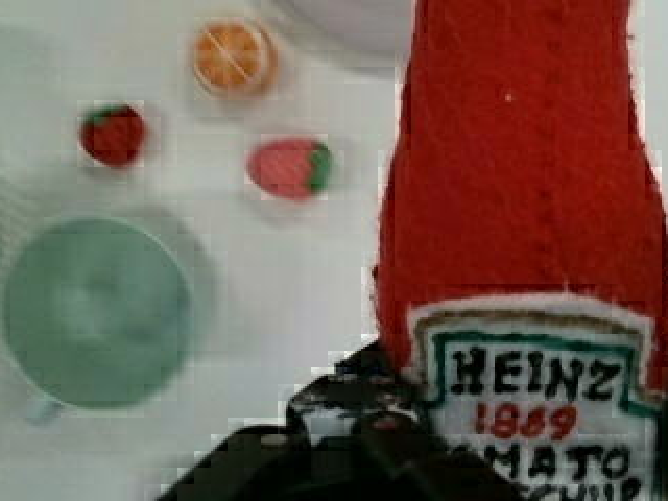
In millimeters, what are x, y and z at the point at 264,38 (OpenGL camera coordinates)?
(-51, 156, -477)

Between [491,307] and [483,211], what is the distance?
0.71 inches

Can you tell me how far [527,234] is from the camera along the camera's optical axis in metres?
0.118

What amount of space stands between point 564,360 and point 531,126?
0.044 meters

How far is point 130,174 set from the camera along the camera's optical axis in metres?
0.489

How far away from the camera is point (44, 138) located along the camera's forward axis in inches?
19.49

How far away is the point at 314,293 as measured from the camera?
47.2cm

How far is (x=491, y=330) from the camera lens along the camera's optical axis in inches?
4.60

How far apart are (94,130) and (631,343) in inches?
17.92

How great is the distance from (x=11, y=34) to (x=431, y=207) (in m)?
0.486

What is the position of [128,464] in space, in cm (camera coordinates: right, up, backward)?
(-14.7, -15.4, -47.7)

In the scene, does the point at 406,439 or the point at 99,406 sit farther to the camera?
the point at 99,406

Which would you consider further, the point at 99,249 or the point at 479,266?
the point at 99,249

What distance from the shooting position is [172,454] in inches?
18.67

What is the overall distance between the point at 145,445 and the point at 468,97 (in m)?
0.425

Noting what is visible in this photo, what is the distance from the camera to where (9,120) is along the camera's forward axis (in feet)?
1.631

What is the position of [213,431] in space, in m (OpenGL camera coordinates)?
(-0.086, -0.129, -0.472)

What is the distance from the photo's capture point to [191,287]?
48.1cm

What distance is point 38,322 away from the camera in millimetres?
479

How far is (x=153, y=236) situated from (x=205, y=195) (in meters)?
0.048

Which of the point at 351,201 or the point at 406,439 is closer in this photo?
the point at 406,439
